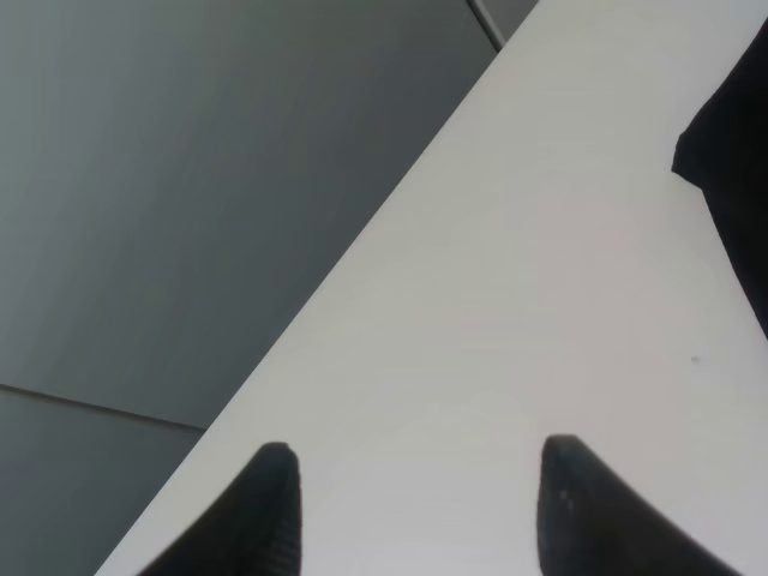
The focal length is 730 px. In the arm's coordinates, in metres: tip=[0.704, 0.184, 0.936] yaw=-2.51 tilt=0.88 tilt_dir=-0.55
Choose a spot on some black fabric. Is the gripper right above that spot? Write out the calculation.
Black fabric: pixel (721, 155)
Going straight down, the gripper lands at: (605, 538)
Error right in the image ~ 0.066 m
Error up in the image ~ 0.146 m
Image right, in the arm's axes = (cos(yaw), sin(yaw)) = (cos(-2.51), sin(-2.51)) = (-0.807, -0.590)
Image up, in the arm's axes = (-sin(yaw), cos(yaw)) = (0.590, -0.807)
Move = error right * image right + error up * image up = 0.066 * (-0.807, -0.590) + 0.146 * (0.590, -0.807) = (0.033, -0.157) m
Target = tip + move = (0.704, 0.184) + (0.033, -0.157) = (0.737, 0.027) m
Length of the move = sqrt(0.033**2 + (-0.157)**2) = 0.160 m
Lined up (within 0.02 m)? 0.160 >= 0.02, so no
